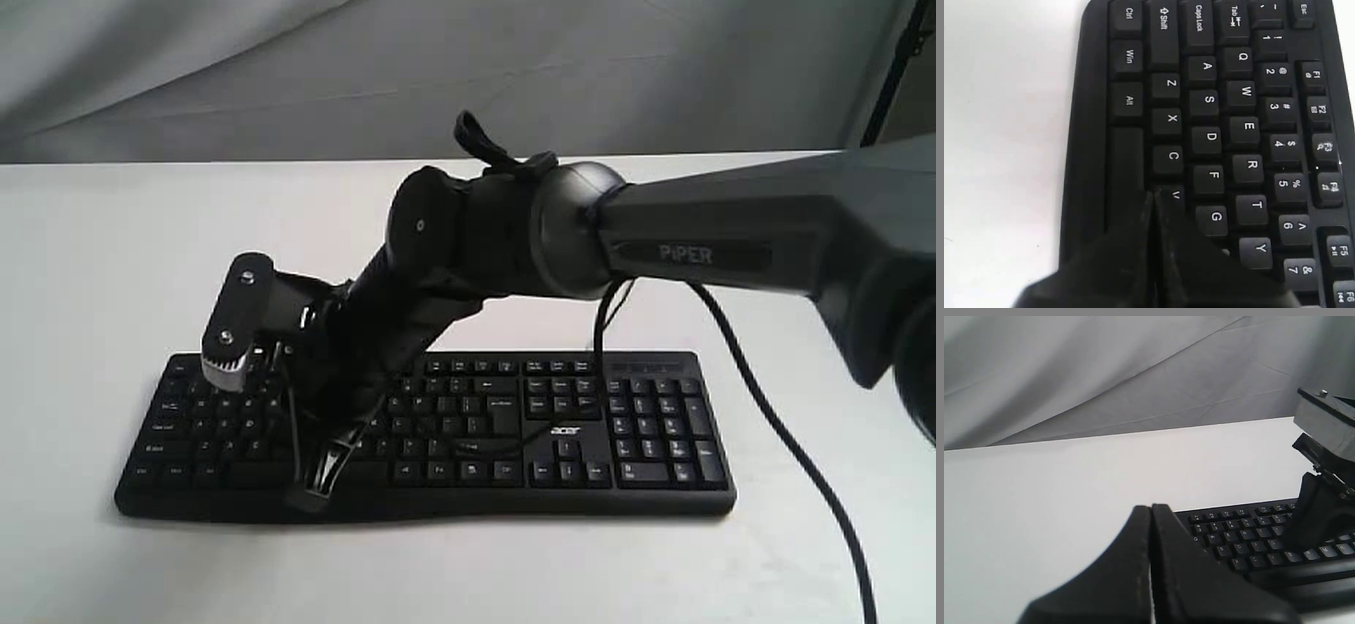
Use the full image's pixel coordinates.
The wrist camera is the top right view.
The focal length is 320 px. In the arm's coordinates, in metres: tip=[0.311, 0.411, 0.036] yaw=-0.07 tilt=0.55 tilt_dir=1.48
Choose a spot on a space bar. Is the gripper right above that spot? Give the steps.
Space bar: at (1127, 173)
Going straight down, the gripper lands at: (1150, 225)
Gap right in the picture ~ -0.012 m
Gap up in the picture ~ 0.024 m
Picture right, in the arm's axes = (cos(yaw), sin(yaw)) = (cos(-0.07), sin(-0.07)) = (0.998, -0.070)
Picture up, in the arm's axes = (-sin(yaw), cos(yaw)) = (0.070, 0.998)
Move = gap right * picture right + gap up * picture up = -0.012 * (0.998, -0.070) + 0.024 * (0.070, 0.998) = (-0.010, 0.025) m
New position = tip + move = (0.311, 0.411) + (-0.010, 0.025) = (0.301, 0.436) m
Distance to move = sqrt((-0.010)**2 + 0.025**2) = 0.027 m
Lined up (within 0.02 m)? 0.027 >= 0.02, so no
